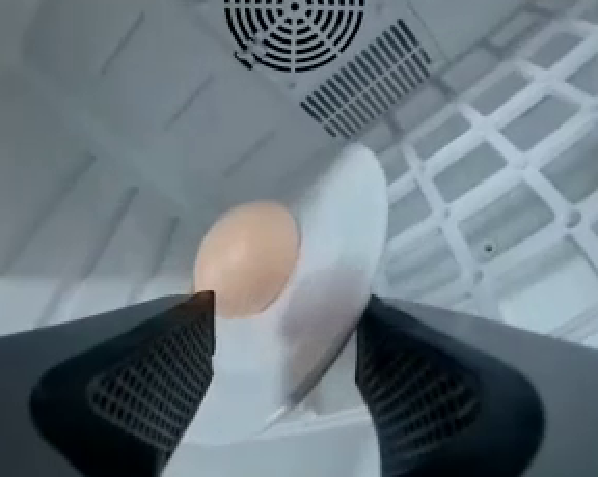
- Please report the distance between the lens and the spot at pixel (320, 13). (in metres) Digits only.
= 0.147
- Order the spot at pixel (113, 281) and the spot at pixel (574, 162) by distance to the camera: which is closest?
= spot at pixel (113, 281)
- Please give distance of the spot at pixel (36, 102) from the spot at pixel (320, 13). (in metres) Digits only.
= 0.213
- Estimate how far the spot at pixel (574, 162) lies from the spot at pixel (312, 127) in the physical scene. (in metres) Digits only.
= 0.229
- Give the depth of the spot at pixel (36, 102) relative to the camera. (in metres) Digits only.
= 0.171
